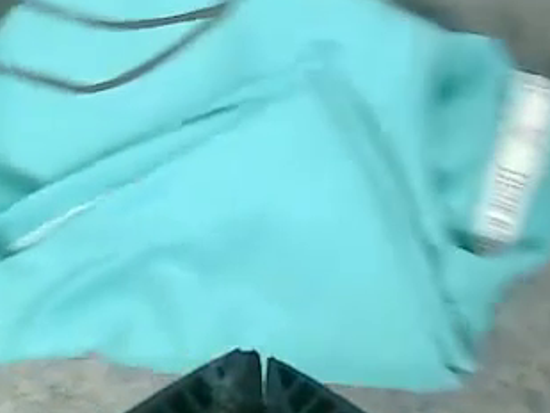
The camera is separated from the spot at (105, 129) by 23.8 cm.
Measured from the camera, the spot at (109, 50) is 23.4 cm away.
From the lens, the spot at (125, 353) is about 24.7 cm away.
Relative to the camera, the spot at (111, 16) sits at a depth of 23.2 cm.
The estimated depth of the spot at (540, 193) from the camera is 21.5 cm.
